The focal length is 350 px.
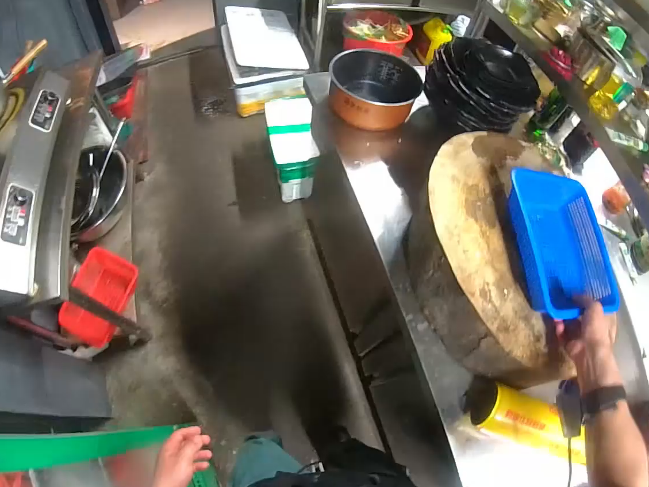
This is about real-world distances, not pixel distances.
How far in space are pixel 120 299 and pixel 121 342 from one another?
252 millimetres

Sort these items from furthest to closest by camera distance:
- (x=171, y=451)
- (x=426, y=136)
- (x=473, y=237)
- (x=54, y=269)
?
(x=426, y=136) > (x=54, y=269) > (x=473, y=237) > (x=171, y=451)

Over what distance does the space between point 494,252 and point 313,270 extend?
1071 millimetres

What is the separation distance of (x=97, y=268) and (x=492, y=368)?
140.7 centimetres

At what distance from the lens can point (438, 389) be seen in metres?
0.603

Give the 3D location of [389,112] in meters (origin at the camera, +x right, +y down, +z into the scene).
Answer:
(0.156, -0.320, 0.807)

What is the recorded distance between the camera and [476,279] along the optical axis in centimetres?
51.7

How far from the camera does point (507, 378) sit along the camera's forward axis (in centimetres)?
52.7

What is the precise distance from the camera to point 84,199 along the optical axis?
1266 millimetres

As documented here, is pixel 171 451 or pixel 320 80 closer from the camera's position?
pixel 171 451

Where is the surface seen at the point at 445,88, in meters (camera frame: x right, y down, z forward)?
(0.286, -0.377, 0.756)

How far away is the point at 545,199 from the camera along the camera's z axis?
0.597m

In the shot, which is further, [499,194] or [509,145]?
[509,145]

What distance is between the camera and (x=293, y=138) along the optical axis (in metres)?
1.514

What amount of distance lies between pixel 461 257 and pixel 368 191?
0.304m

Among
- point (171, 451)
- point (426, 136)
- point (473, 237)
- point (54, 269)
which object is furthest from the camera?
point (426, 136)

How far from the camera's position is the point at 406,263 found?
2.313 ft

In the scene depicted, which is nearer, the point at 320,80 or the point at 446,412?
the point at 446,412

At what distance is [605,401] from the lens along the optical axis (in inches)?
12.61

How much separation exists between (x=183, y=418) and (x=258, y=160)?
1.297 metres

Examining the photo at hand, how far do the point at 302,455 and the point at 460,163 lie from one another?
1.178 metres

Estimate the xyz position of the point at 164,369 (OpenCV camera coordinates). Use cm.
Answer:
(-70.6, 53.9, 136.2)

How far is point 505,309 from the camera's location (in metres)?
0.503
